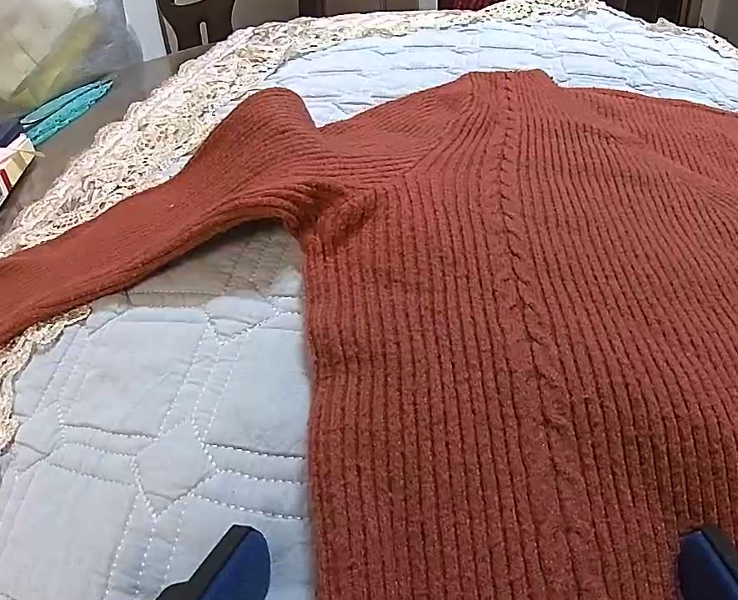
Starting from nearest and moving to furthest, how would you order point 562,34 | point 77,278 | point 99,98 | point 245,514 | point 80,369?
point 245,514
point 80,369
point 77,278
point 562,34
point 99,98

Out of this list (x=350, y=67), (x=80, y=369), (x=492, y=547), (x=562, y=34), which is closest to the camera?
(x=492, y=547)

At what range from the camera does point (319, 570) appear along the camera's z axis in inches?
3.87

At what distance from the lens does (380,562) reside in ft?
0.321

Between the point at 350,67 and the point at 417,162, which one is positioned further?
the point at 350,67

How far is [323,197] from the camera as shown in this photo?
18.3 cm

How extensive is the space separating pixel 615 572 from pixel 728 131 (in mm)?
275

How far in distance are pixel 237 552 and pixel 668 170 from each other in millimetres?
227

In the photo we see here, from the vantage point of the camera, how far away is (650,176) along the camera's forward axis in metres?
0.200

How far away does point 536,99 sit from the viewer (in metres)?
0.262

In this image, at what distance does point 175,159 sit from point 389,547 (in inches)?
10.21

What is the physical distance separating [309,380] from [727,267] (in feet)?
0.483

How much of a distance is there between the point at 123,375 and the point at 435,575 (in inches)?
4.84

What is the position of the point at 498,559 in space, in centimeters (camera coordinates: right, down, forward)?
(2.5, 5.3, 9.3)

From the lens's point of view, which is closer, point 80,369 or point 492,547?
point 492,547

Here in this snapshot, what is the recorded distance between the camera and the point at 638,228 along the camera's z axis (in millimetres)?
170

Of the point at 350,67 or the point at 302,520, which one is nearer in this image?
the point at 302,520

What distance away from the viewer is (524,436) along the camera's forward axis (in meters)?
0.113

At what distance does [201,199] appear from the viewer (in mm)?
208

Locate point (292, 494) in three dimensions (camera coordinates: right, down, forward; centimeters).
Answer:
(-2.0, 4.7, 12.1)

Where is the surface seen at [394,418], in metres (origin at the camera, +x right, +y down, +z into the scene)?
(0.006, 0.029, 0.123)

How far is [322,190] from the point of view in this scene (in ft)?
0.596

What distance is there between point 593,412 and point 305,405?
77 mm
